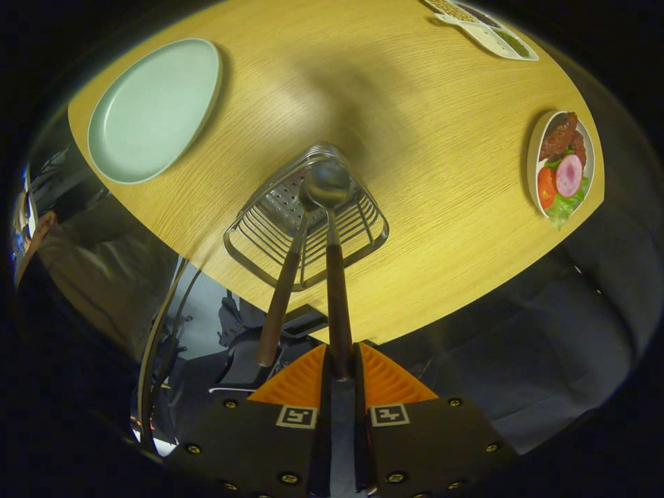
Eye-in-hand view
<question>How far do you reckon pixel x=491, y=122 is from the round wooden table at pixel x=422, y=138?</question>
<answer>My estimate is 9.5 centimeters.</answer>
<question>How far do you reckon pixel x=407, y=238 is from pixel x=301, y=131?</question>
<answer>My estimate is 18.4 centimeters.</answer>
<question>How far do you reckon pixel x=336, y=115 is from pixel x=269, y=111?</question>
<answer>My estimate is 6.2 centimeters.</answer>
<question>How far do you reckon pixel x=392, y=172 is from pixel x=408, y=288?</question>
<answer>My estimate is 20.1 centimeters.</answer>
